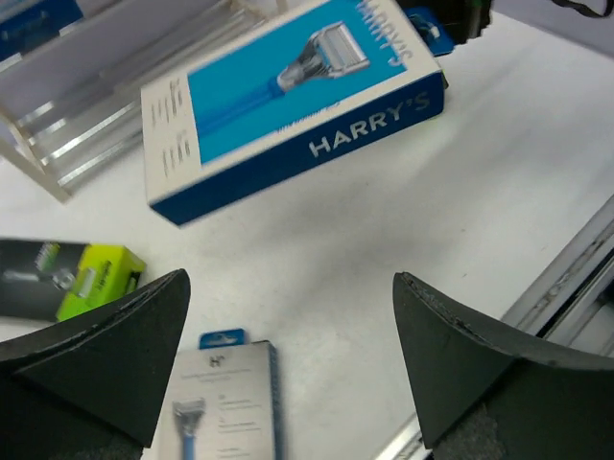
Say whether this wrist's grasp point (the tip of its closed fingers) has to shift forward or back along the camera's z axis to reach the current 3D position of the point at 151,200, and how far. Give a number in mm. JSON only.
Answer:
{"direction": "forward", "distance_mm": 82}

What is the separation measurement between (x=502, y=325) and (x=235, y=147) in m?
0.18

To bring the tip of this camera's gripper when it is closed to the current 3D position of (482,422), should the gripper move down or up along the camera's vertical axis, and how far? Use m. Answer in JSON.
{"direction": "down", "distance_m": 0.021}

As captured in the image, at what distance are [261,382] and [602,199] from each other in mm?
447

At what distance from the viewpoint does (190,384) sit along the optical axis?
0.37m

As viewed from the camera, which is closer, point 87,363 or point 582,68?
point 87,363

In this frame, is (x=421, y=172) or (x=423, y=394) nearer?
(x=423, y=394)

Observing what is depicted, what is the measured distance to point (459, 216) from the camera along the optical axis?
46.0 cm

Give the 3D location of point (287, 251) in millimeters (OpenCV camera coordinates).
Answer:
(-22, 21, 468)

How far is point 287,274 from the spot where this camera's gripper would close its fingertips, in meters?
0.31

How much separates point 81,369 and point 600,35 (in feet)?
2.55

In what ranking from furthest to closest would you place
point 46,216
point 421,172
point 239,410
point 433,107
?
point 46,216 → point 421,172 → point 239,410 → point 433,107

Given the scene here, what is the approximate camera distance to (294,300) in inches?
17.19

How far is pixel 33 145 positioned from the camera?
1.975 feet

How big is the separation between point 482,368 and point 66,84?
0.75 metres

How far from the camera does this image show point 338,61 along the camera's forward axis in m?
0.23

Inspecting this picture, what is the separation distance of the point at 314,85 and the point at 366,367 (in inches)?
11.35

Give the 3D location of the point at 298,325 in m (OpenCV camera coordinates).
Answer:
(-0.007, 0.102, 0.423)

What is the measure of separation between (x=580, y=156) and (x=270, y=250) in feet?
1.36

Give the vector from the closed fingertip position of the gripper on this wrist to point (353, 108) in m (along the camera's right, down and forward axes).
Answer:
(0.032, -0.087, 0.060)

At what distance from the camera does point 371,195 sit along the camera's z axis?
1.610 ft

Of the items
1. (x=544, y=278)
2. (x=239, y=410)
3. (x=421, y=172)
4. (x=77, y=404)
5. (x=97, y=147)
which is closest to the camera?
(x=77, y=404)

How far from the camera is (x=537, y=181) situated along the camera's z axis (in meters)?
0.47

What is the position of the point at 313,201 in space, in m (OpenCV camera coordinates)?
(0.011, -0.043, 0.497)

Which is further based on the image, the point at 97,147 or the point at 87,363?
the point at 97,147

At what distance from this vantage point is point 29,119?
612mm

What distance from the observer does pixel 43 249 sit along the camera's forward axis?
45.0 centimetres
